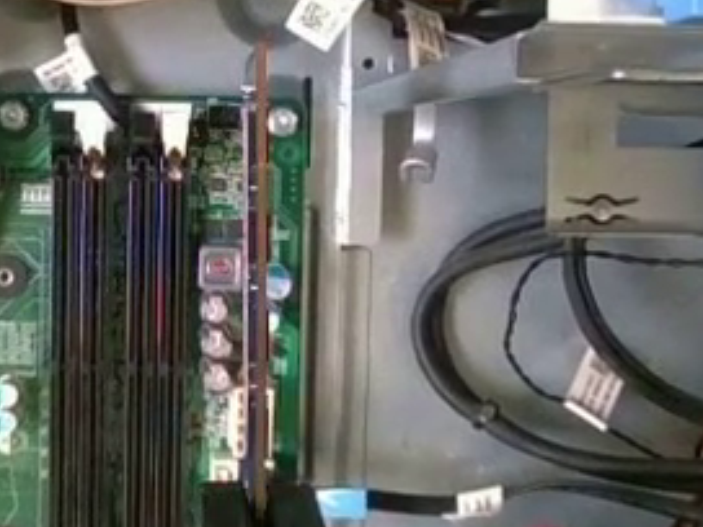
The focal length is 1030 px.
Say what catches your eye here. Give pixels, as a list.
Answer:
- ram [257,303]

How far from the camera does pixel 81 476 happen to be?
0.886 feet

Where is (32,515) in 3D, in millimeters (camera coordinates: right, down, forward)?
(-88, 69, 275)

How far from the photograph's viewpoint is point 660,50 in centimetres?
15.5

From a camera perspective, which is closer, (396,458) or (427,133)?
(427,133)

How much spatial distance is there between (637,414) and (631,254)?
0.045m

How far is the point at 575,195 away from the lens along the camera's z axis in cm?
24.5

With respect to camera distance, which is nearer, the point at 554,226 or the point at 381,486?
the point at 554,226

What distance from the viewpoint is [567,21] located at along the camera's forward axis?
0.135 meters

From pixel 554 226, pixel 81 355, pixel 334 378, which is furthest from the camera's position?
pixel 334 378

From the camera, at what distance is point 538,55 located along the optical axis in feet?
0.487

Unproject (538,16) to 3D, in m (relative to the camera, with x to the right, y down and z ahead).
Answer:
(0.047, -0.063, 0.268)

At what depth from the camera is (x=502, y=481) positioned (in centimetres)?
30.8

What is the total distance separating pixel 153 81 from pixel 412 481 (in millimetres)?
138

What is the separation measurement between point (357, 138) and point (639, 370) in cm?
9.3

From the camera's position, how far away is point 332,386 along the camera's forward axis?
0.974 ft

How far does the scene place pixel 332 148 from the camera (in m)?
0.286

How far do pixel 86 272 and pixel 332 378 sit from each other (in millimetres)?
77
